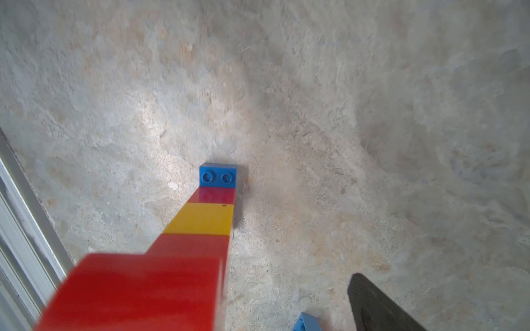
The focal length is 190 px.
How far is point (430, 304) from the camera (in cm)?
22.1
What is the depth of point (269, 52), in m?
0.16
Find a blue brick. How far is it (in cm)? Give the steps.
Pixel: (218, 175)
Opposite edges: (199, 174), (236, 176)
Apparent size = sqrt((236 - 199)**2 + (176 - 174)**2) = 37 px
True size ~ 3.3 cm
Depth = focal length * true size / apparent size = 190 * 3.3 / 37 = 16.9 cm
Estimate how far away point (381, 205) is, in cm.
19.2
